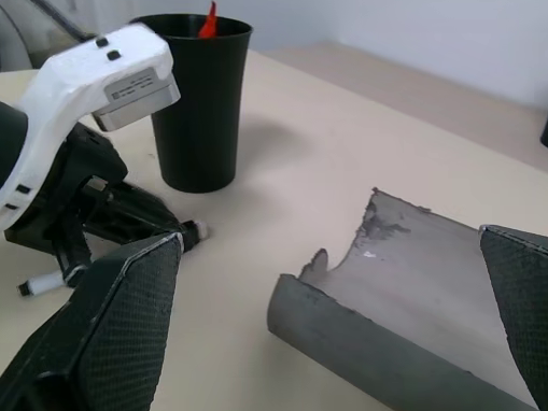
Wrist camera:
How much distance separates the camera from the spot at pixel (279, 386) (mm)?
That's 189 mm.
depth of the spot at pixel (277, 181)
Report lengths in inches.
Close to 13.7 in.
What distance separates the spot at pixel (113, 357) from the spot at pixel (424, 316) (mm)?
I'd say 196 mm.
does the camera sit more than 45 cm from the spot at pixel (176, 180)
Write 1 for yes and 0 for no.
0
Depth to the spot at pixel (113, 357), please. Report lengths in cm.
About 6.5 cm.
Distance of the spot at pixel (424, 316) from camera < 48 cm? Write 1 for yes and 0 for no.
1
